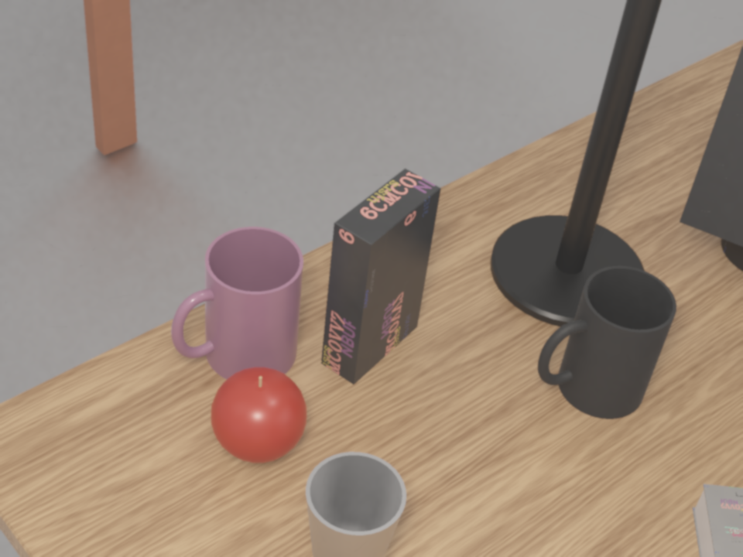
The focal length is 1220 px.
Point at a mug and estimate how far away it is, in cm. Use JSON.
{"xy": [246, 315], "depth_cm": 100.4}
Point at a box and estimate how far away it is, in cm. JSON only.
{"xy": [378, 274], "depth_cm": 99.7}
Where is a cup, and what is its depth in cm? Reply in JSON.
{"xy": [354, 505], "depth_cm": 94.1}
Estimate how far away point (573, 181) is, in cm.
130.8
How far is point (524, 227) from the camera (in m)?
1.227
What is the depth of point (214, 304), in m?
1.014
